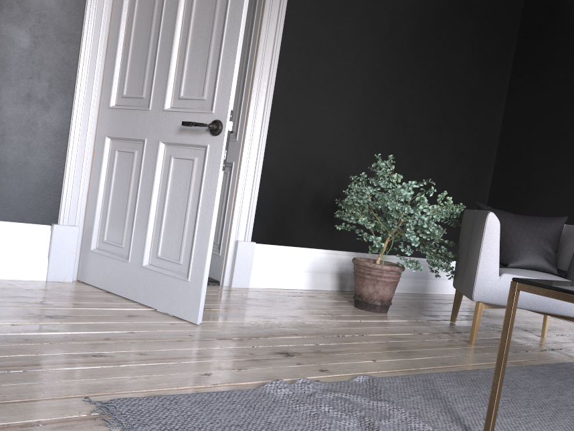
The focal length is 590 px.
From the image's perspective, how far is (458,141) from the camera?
5638 mm

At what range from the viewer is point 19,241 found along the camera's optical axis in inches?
131

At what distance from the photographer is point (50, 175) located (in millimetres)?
3424

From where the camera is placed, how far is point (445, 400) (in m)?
2.35

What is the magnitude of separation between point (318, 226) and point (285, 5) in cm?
166

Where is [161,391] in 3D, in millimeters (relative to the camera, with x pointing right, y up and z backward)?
(-423, -592, -1966)

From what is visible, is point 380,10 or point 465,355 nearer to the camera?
point 465,355

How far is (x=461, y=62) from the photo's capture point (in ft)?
18.1

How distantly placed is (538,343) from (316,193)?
1.89m

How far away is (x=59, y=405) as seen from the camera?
1.71 metres

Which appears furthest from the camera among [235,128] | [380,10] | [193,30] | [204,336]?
[380,10]

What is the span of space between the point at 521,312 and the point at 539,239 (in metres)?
1.72

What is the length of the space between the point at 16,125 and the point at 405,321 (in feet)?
8.86

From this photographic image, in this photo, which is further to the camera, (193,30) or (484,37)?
(484,37)

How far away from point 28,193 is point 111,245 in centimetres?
55

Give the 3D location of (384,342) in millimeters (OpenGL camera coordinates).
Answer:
(530, -695, -3232)

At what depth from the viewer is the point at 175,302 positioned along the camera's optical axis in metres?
3.04

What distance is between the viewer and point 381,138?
5.03m

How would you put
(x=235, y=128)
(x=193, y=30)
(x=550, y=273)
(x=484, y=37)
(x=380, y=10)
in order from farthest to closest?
(x=484, y=37)
(x=380, y=10)
(x=235, y=128)
(x=550, y=273)
(x=193, y=30)

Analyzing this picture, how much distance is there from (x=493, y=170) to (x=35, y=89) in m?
4.41

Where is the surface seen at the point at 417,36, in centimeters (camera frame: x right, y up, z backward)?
(111, 152, -513)

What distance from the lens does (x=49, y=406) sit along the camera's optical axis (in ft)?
5.55
